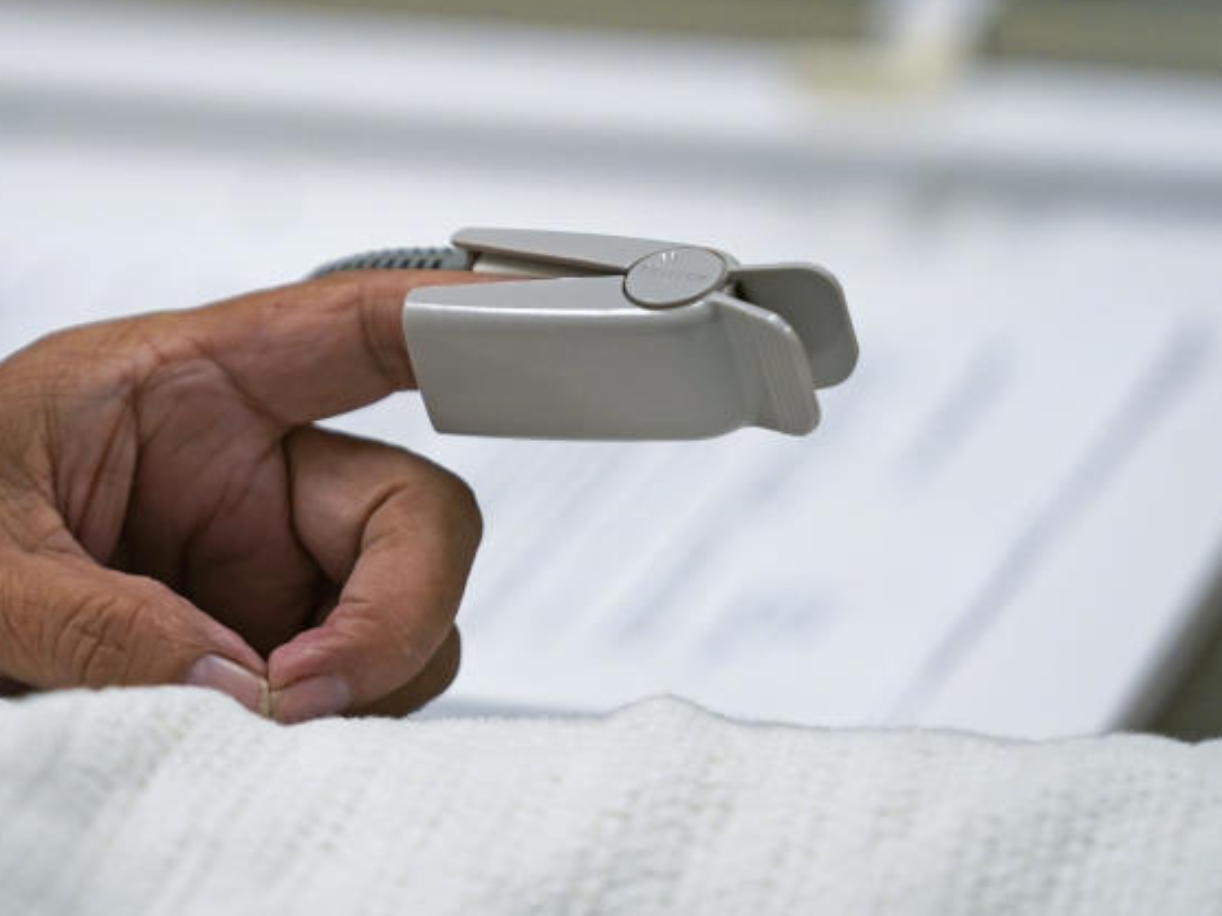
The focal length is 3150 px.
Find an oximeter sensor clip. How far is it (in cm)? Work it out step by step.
Pixel: (617, 337)
Endpoints: (318, 271), (855, 351)
Apparent size = √((855 - 318)² + (351 - 271)²) = 543 px
Physical size ≈ 7.3 cm
Distance from the camera = focal length × physical size / apparent size = 3150 × 7.3 / 543 = 42.3 cm
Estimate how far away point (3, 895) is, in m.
0.377
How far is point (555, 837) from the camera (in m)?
0.395
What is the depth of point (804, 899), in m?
0.394
